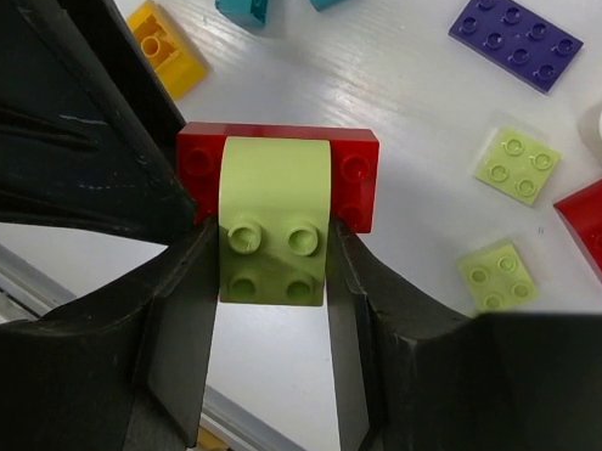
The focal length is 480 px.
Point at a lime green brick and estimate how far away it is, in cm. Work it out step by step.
Pixel: (274, 181)
Edge pixels: (271, 303), (276, 139)
Apparent span = sqrt((276 - 271)^2 + (303 - 139)^2) = 164 px
Real span: about 4.8 cm
Distance from the camera = focal length * real span / apparent span = 480 * 4.8 / 164 = 14.0 cm
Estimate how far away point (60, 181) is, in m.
0.124
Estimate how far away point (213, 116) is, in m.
0.312
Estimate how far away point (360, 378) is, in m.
0.068
